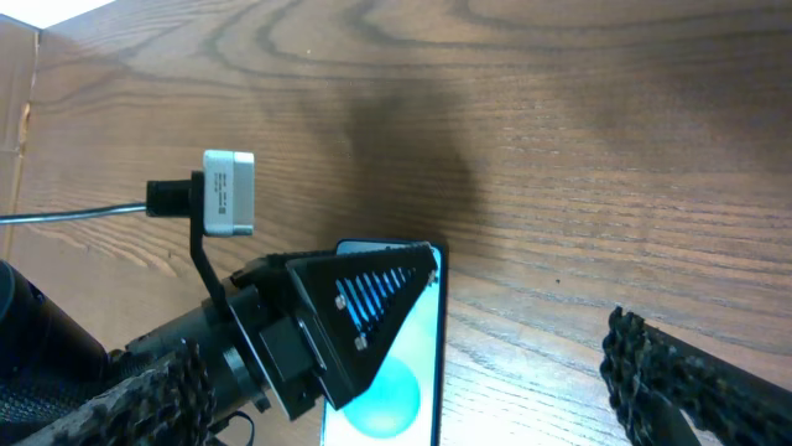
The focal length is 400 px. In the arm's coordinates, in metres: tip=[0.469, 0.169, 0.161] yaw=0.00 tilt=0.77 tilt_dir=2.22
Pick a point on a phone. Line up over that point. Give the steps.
Phone: at (391, 415)
Where the gripper would land: (537, 320)
Gap right in the picture ≈ -0.097 m
Gap up in the picture ≈ -0.067 m
Picture right, in the arm's axes = (cos(yaw), sin(yaw)) = (cos(0.00), sin(0.00)) = (1.000, 0.000)
Picture up, in the arm's axes = (-sin(yaw), cos(yaw)) = (0.000, 1.000)
Move = gap right * picture right + gap up * picture up = -0.097 * (1.000, 0.000) + (-0.067) * (0.000, 1.000) = (-0.097, -0.067) m
Goal = tip + move = (0.469, 0.169) + (-0.097, -0.067) = (0.372, 0.102) m
Distance to move = sqrt((-0.097)^2 + (-0.067)^2) = 0.118 m
Lined up before the move (within 0.02 m)? 0.118 >= 0.02, so no
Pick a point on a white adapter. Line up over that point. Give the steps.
White adapter: at (229, 166)
Where the gripper would land: (537, 320)
Gap right in the picture ≈ -0.116 m
Gap up in the picture ≈ 0.077 m
Picture right, in the arm's axes = (cos(yaw), sin(yaw)) = (cos(0.00), sin(0.00)) = (1.000, 0.000)
Picture up, in the arm's axes = (-sin(yaw), cos(yaw)) = (0.000, 1.000)
Move = gap right * picture right + gap up * picture up = -0.116 * (1.000, 0.000) + 0.077 * (0.000, 1.000) = (-0.116, 0.077) m
Goal = tip + move = (0.469, 0.169) + (-0.116, 0.077) = (0.353, 0.246) m
Distance to move = sqrt((-0.116)^2 + 0.077^2) = 0.139 m
Lined up before the move (within 0.02 m)? 0.139 >= 0.02, so no
